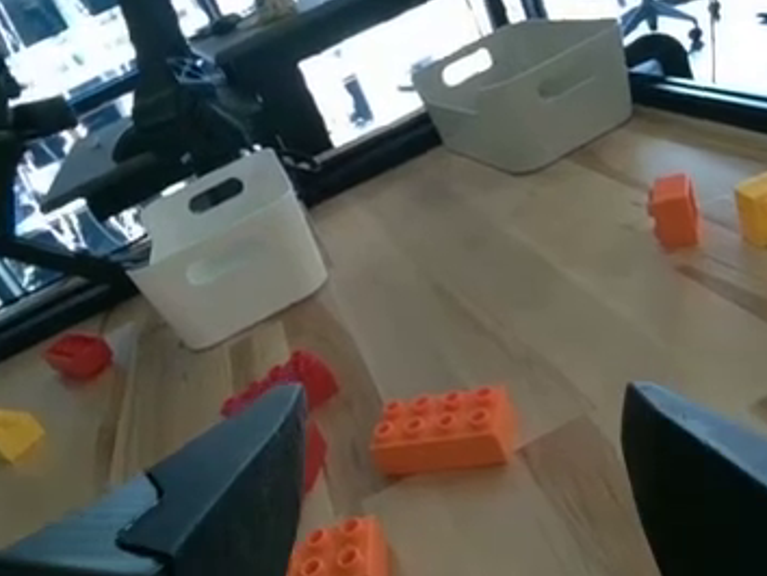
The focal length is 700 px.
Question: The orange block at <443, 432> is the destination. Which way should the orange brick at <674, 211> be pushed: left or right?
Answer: left

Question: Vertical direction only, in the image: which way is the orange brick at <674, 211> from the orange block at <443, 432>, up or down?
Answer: up

